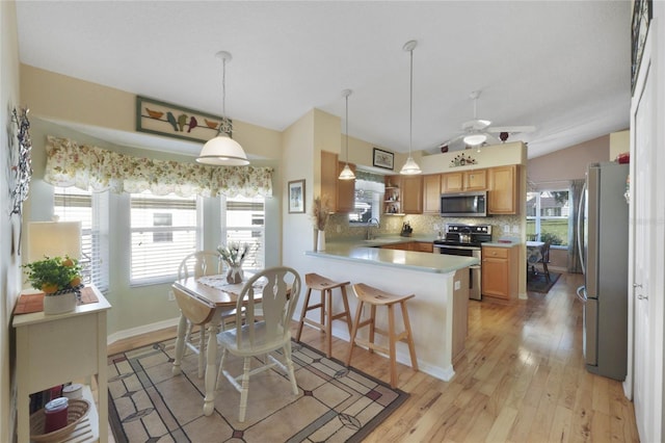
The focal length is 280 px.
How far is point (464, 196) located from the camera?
16.1 feet

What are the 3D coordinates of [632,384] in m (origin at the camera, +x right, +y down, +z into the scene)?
(2.16, 1.17, 2.00)

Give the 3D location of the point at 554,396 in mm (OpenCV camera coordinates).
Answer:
(1648, 1301, 2068)

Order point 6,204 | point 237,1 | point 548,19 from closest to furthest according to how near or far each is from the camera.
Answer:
1. point 6,204
2. point 237,1
3. point 548,19

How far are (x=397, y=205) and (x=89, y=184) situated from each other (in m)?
4.57

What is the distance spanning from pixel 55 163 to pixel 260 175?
1.98 metres

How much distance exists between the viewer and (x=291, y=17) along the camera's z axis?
2084mm

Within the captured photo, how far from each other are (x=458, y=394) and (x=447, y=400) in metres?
0.13

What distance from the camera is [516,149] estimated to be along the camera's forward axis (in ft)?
14.5

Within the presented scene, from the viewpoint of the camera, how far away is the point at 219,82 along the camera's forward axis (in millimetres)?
2727

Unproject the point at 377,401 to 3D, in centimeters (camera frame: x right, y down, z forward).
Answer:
(33, 130, 201)

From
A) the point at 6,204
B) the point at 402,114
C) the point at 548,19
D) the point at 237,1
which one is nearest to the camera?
the point at 6,204

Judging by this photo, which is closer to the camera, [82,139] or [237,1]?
[237,1]

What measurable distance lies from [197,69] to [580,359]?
4.39 meters

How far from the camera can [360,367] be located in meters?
2.48

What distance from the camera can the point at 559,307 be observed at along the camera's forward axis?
411 cm

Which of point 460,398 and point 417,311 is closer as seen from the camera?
point 460,398

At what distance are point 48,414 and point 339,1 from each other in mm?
3147

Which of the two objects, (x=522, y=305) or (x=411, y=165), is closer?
(x=411, y=165)

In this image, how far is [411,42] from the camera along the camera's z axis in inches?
97.5

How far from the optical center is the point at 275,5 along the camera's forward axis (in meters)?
1.97

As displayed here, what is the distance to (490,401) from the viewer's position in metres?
2.01

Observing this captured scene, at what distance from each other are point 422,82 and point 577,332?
337 cm
